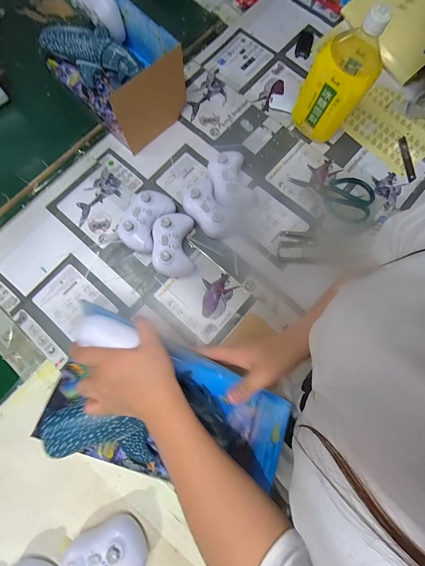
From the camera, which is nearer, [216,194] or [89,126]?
[216,194]

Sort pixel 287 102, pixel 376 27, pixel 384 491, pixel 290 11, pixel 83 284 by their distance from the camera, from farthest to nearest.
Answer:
pixel 290 11
pixel 287 102
pixel 83 284
pixel 376 27
pixel 384 491

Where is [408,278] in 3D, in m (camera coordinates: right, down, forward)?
(0.145, -0.004, 0.195)

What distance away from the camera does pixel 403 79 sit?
55.7cm

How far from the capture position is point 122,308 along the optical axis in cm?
47.2

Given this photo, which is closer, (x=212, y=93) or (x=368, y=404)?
(x=368, y=404)

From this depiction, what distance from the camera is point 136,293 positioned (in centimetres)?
47.4

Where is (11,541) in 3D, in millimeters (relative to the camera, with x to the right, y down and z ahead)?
(-300, 387, 407)

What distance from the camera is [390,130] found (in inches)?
21.12

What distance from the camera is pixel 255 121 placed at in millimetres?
544

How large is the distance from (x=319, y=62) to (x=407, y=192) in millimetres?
287

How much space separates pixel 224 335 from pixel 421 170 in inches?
20.00

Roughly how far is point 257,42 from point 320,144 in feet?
0.937

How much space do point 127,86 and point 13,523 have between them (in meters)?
0.694

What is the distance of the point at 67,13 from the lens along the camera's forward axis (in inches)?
24.18

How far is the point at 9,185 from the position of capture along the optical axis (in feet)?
1.713

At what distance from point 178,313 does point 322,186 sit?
0.365 metres

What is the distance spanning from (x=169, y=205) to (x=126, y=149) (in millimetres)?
166

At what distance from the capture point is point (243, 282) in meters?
0.477

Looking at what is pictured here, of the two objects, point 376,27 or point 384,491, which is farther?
point 376,27

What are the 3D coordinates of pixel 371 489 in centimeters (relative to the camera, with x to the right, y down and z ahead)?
(8.8, 11.4, 14.8)

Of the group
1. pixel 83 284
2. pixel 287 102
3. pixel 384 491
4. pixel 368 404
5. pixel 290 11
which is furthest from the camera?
pixel 290 11

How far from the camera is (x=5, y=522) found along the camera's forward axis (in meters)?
0.411
